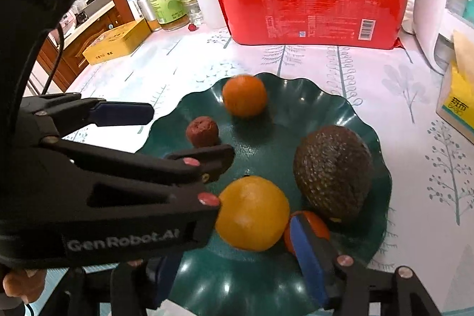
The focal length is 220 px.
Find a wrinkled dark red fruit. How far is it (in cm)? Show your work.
Pixel: (203, 130)
Edge pixels: (186, 135), (218, 129)
Span in pixels = √((218 - 186)² + (135 - 129)²) = 33 px
True span ≈ 3.3 cm
Distance from the camera = focal length · true span / span in pixels = 220 · 3.3 / 33 = 22.0 cm
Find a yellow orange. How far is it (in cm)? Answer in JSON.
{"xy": [251, 213], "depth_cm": 13.2}
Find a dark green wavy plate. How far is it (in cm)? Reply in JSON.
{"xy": [239, 296], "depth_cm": 14.1}
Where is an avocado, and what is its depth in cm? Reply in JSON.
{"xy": [333, 173], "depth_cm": 13.1}
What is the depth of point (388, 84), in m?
0.227
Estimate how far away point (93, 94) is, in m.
0.362
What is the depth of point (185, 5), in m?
0.374
